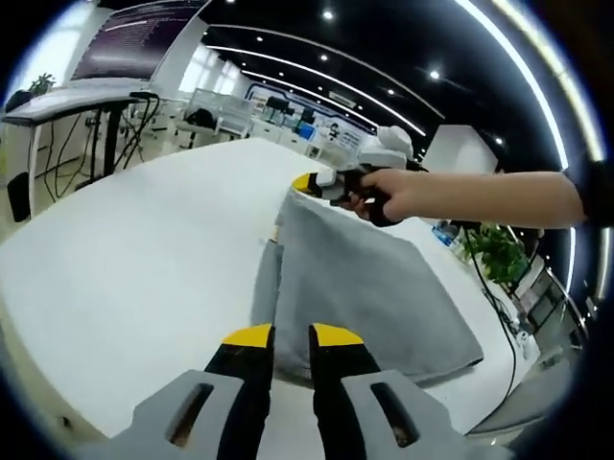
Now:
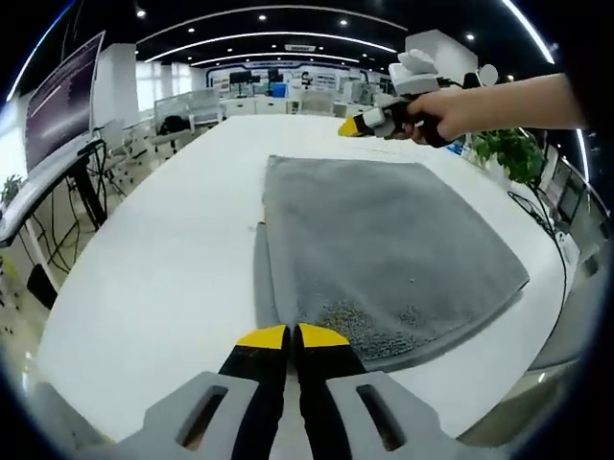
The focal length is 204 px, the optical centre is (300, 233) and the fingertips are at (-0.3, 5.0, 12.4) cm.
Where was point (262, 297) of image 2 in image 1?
[260, 305]
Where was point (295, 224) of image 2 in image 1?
[300, 254]
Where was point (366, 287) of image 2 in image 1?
[352, 322]
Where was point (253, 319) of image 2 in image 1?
[248, 321]
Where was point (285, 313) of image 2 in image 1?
[279, 324]
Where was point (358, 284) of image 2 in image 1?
[347, 317]
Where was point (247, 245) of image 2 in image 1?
[254, 256]
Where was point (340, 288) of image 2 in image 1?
[333, 316]
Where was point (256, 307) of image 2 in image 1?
[253, 312]
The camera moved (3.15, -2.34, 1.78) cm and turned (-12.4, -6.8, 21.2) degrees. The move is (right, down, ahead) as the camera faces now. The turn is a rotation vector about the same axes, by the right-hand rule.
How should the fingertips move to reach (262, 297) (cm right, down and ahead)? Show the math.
Same point in image 1: (260, 305)
Lens distortion: small
Without the rotation = (260, 305) rotated by (12.4, 6.8, -21.2) degrees = (305, 263)
Disparity in x = 305 − 262 = 43 px
Pixels from centre = 305 − 300 = 5 px
Depth = (focal length × move right − pixels from centre × move ahead) ÷ disparity = (204 × 3.15 − 5 × 1.78) ÷ 43 = (642.6 − 8.9) ÷ 43 = 633.7 ÷ 43 = 14.7 cm
Right of the camera ≈ -2.9 cm
Down from the camera ≈ 4.8 cm
From the fingertips = (right, down, depth) − fingertips = (-2.9, 4.8, 14.7) − (-0.3, 5.0, 12.4) = (-2.6, -0.2, 2.3) cm
Would the fingertips close on that exact spot? no
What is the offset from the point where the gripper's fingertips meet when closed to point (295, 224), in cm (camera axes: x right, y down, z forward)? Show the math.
Same point in image 1: (300, 254)
Lens distortion: small
Without the rotation = (300, 254) rotated by (12.4, 6.8, -21.2) degrees = (323, 205)
Disparity in x = 323 − 295 = 28 px
Pixels from centre = 323 − 300 = 23 px
Depth = (focal length × move right − pixels from centre × move ahead) ÷ disparity = (204 × 3.15 − 23 × 1.78) ÷ 28 = (642.6 − 40.94) ÷ 28 = 601.66 ÷ 28 = 21.5 cm
Right of the camera = (x − centre x) × depth ÷ focal length = (295 − 300) × 21.5 ÷ 204 = -0.5 cm
Down from the camera = (y − centre y) × depth ÷ focal length = (224 − 233) × 21.5 ÷ 204 = -0.9 cm
From the fingertips = (right, down, depth) − fingertips = (-0.5, -0.9, 21.5) − (-0.3, 5.0, 12.4) = (-0.2, -5.9, 9.1) cm
Would the fingertips close on that exact spot? no
